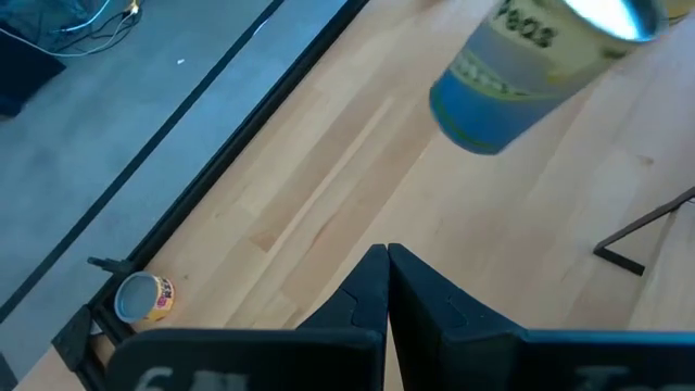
- Point to a small can. If it isn't there, say N/A.
= column 141, row 299
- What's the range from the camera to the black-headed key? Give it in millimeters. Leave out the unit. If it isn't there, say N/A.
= N/A
